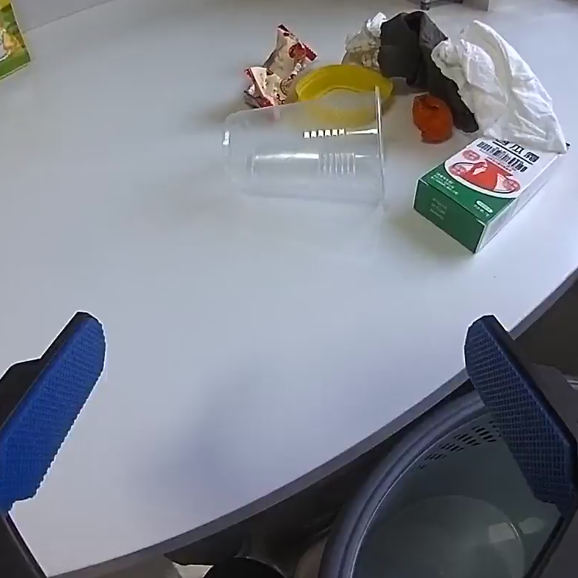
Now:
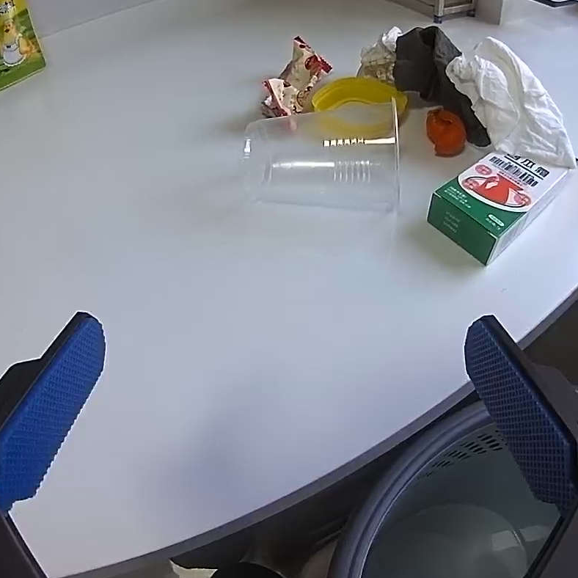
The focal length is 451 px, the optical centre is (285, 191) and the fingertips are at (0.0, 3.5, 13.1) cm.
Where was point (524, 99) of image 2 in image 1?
[512, 83]
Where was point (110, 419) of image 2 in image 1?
[105, 416]
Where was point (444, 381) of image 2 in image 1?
[433, 372]
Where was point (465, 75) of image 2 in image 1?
[451, 59]
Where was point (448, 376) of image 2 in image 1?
[437, 367]
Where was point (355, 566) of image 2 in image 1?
[347, 561]
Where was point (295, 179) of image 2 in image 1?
[281, 170]
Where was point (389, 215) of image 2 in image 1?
[377, 206]
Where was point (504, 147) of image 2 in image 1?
[492, 132]
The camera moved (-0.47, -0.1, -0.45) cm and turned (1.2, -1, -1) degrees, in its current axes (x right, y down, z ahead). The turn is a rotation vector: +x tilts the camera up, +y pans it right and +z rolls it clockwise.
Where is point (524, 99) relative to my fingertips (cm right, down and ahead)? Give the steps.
Match in image 1: (512, 83)
Lens distortion: too large to triangulate
Estimated depth ≈ 28.6 cm
Right of the camera ≈ 17.1 cm
Down from the camera ≈ -6.6 cm
Offset = (right, down, depth) - fingertips = (17.1, -6.6, 28.6) - (0.0, 3.5, 13.1) = (17.1, -10.1, 15.5) cm
Would closing now pinch that exact spot? no
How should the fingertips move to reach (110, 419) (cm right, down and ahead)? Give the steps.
Match in image 1: (105, 416)
Lens distortion: too large to triangulate
Estimated depth ≈ 19.0 cm
Right of the camera ≈ -8.7 cm
Down from the camera ≈ 11.2 cm
Offset = (right, down, depth) - fingertips = (-8.7, 11.2, 19.0) - (0.0, 3.5, 13.1) = (-8.7, 7.7, 5.9) cm
Would closing now pinch that exact spot? no
